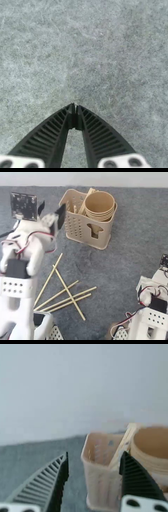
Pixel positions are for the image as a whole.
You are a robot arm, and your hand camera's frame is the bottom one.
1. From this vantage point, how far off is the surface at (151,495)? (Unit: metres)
Maybe 0.081 metres.
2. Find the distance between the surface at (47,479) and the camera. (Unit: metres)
It's roughly 0.093 metres from the lens.
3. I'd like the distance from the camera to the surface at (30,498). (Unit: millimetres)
About 80 millimetres from the camera.
